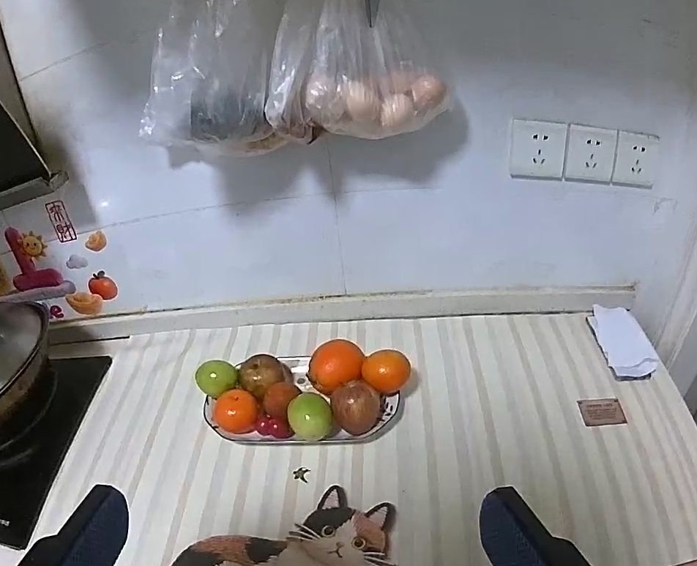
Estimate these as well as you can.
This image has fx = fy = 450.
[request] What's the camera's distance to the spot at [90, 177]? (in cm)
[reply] 63.5cm
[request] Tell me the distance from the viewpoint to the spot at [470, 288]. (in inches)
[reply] 30.2in
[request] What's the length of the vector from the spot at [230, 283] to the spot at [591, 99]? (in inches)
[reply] 26.0in
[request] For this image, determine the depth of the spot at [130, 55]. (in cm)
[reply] 53.0cm
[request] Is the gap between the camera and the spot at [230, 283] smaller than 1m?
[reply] yes
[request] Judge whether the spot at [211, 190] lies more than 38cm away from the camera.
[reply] yes
